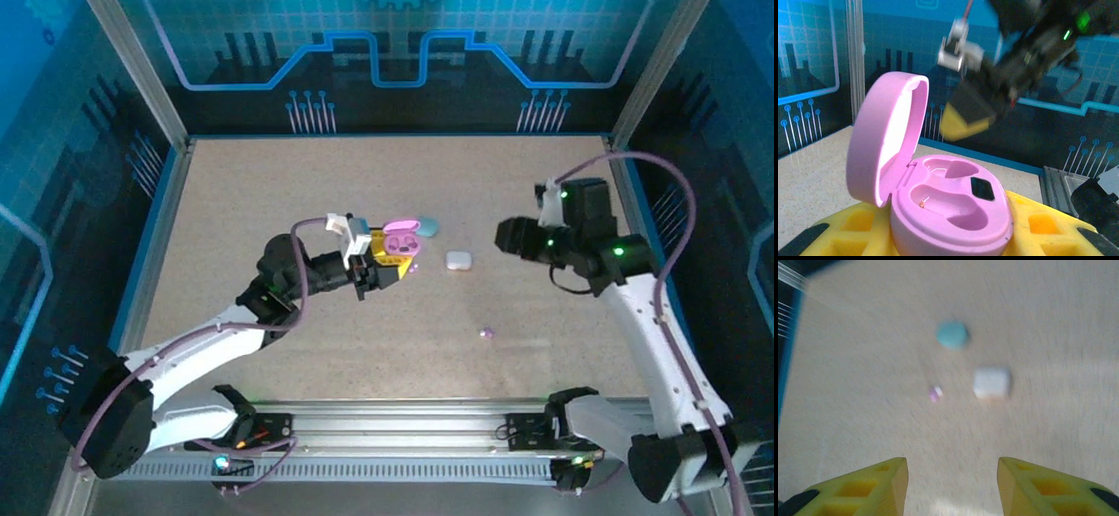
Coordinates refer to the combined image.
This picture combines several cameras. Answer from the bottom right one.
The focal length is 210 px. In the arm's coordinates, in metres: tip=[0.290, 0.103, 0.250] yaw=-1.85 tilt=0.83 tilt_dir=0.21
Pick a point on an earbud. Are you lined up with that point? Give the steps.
Earbud: pixel (934, 393)
Going straight down, the gripper lands at: (1029, 450)
Gap right in the picture ≈ -0.150 m
Gap up in the picture ≈ 0.101 m
Picture right, in the arm's axes = (cos(yaw), sin(yaw)) = (cos(-1.85), sin(-1.85)) = (-0.276, -0.961)
Picture up, in the arm's axes = (-sin(yaw), cos(yaw)) = (0.961, -0.276)
Move = gap right · picture right + gap up · picture up = -0.150 · (-0.276, -0.961) + 0.101 · (0.961, -0.276) = (0.138, 0.116) m
New position = tip + move = (0.290, 0.103) + (0.138, 0.116) = (0.428, 0.219) m
Distance to move = √(0.138² + 0.116²) = 0.180 m
Lined up (within 0.02 m)? 0.180 ≥ 0.02, so no
